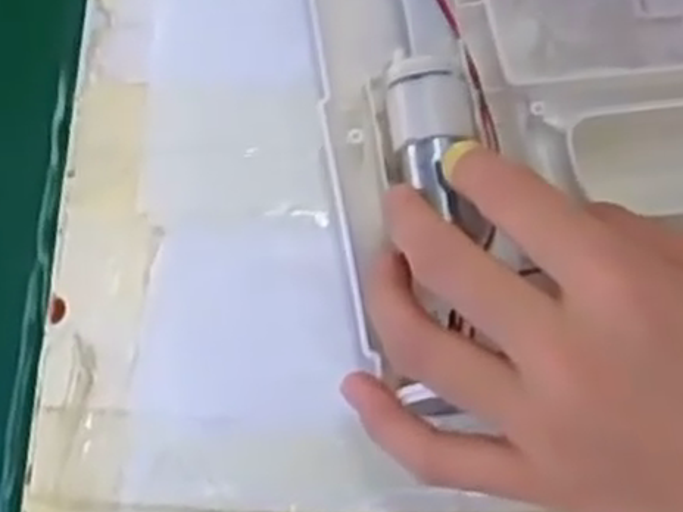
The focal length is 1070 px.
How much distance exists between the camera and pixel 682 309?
25.3 cm

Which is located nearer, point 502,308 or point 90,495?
point 502,308

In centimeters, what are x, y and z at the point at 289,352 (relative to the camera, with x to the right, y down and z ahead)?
(-1.7, 3.1, 35.1)

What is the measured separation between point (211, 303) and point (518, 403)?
0.409ft

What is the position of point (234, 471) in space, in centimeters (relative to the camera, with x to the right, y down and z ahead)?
(-3.3, 6.6, 34.1)

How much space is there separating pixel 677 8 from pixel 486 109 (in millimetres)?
88

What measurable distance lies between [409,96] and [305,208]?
0.056 m

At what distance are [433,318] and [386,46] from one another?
0.448 feet

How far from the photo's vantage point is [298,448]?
342 mm

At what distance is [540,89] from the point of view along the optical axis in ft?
1.130

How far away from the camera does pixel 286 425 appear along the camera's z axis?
13.58 inches

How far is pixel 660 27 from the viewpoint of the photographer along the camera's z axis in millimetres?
374

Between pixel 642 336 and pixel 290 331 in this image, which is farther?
pixel 290 331

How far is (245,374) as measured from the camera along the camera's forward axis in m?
0.350

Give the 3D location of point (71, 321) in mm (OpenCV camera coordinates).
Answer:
(-88, 21, 360)

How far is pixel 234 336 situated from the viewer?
0.353 m

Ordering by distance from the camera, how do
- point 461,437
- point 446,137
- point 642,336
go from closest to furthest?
point 642,336 → point 461,437 → point 446,137

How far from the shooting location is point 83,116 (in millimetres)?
382

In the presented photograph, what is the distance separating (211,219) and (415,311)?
97 millimetres

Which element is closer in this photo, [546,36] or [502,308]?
[502,308]

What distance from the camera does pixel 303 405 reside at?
34.7 cm

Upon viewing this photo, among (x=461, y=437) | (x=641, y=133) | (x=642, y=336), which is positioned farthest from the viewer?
(x=641, y=133)
